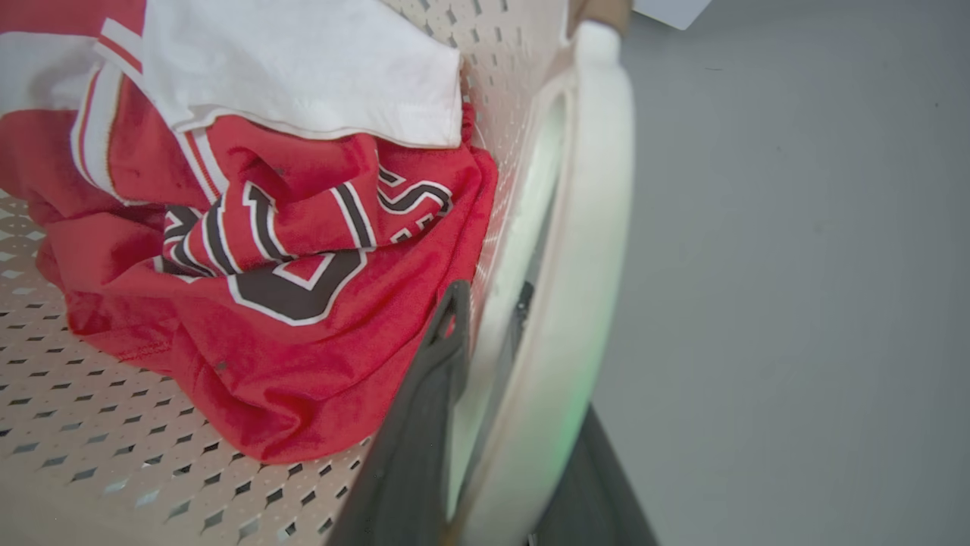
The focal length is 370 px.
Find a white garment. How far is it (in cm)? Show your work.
Pixel: (318, 67)
Edge pixels: (142, 57), (458, 77)
Apparent size = sqrt((458 - 142)^2 + (77 - 57)^2) = 317 px
Real size: about 13.5 cm
Distance from the camera = focal length * real size / apparent size = 370 * 13.5 / 317 = 15.8 cm
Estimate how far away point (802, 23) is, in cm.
43.7
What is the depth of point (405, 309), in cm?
16.9
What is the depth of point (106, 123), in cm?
16.3
